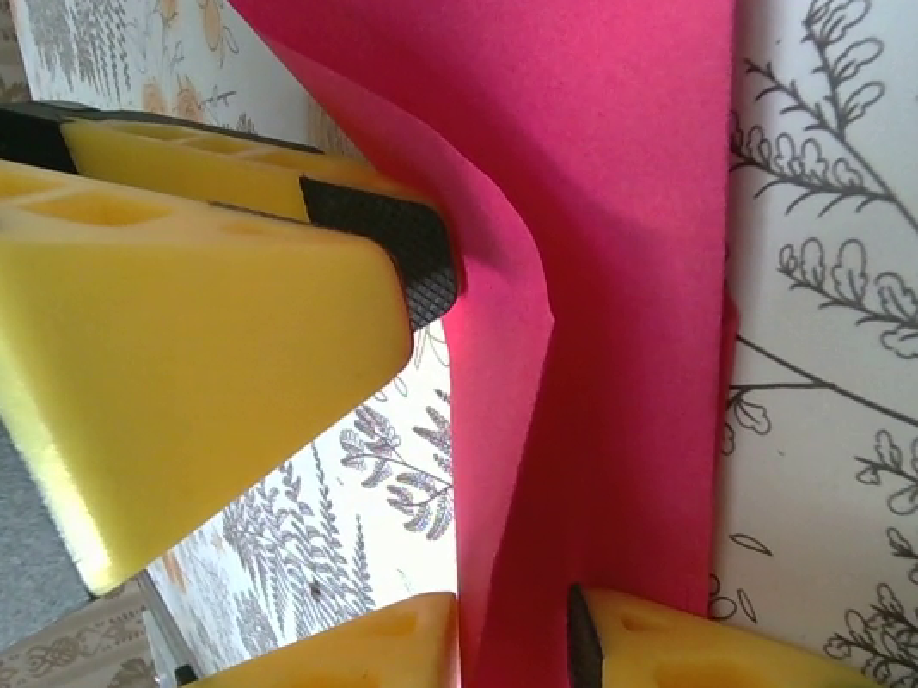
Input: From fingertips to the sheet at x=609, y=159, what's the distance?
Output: I estimate 62 mm.
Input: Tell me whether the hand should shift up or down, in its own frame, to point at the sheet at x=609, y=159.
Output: The gripper should go up.
